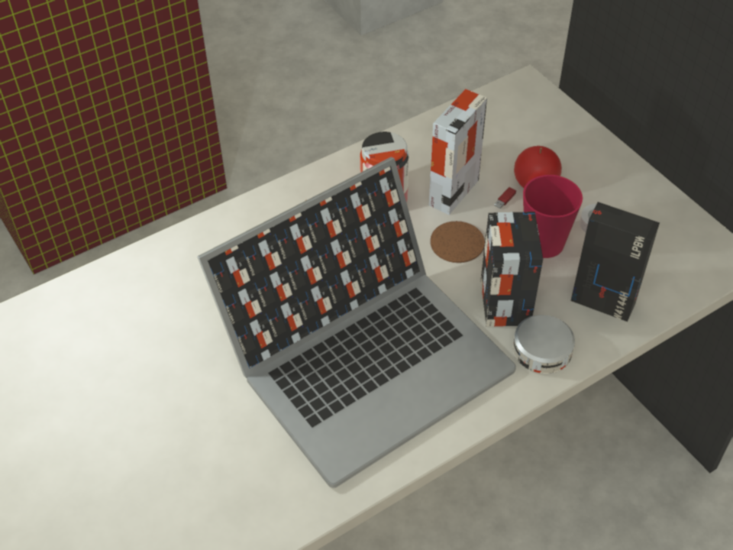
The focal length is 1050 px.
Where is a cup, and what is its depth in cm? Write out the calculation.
Location: (554, 203)
Edges: (552, 175), (552, 257)
Span in pixels = 257 − 175 = 82 px
True span ≈ 12.5 cm
Depth = focal length × true span / span in pixels = 1050 × 12.5 / 82 = 160.1 cm
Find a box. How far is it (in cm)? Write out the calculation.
Location: (511, 267)
Edges: (505, 325), (518, 211)
Span in pixels = √((518 − 505)² + (325 − 211)²) = 115 px
True span ≈ 17.2 cm
Depth = focal length × true span / span in pixels = 1050 × 17.2 / 115 = 157.0 cm
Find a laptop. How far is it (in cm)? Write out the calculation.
Location: (348, 325)
Edges: (286, 211), (417, 435)
Span in pixels = √((417 − 286)² + (435 − 211)²) = 259 px
True span ≈ 35.2 cm
Depth = focal length × true span / span in pixels = 1050 × 35.2 / 259 = 142.7 cm
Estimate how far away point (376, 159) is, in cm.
159.6
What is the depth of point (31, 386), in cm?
147.4
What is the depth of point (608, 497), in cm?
214.3
